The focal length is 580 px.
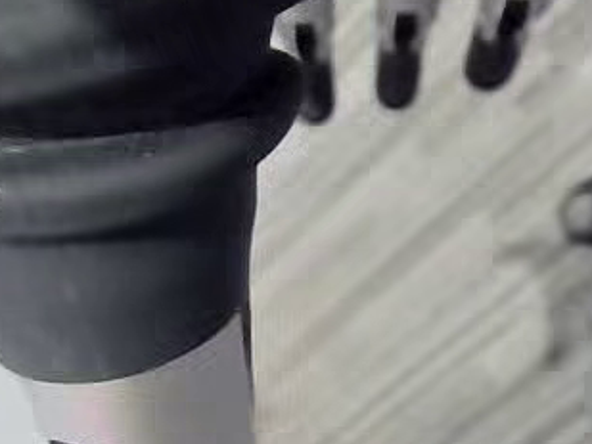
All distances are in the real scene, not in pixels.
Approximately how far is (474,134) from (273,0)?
21.26 inches

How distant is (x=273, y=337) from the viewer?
68.1 cm

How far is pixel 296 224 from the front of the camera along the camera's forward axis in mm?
660

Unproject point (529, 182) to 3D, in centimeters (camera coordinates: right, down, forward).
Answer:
(22.8, -3.8, 54.5)

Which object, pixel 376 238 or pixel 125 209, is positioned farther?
pixel 376 238

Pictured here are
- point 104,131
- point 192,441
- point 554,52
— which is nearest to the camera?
point 104,131

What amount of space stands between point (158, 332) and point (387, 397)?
582 mm

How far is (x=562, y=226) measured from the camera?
1.753ft

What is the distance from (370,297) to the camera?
626mm

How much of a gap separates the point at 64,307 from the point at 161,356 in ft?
0.053

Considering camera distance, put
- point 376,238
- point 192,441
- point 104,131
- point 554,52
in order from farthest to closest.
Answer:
1. point 376,238
2. point 554,52
3. point 192,441
4. point 104,131

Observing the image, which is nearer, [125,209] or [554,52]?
[125,209]

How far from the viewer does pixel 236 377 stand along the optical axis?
94mm

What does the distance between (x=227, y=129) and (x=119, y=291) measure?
0.079 feet

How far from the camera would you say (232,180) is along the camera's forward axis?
6.9 cm

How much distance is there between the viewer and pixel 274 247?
674 mm

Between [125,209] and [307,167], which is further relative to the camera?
[307,167]

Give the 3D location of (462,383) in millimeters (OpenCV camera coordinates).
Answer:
(169, 164, 588)

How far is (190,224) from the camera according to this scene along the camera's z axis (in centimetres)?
7.0

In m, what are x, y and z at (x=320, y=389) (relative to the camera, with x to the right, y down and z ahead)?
(0.029, 0.185, 0.658)

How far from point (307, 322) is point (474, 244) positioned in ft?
0.682

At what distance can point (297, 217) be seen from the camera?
0.659 meters
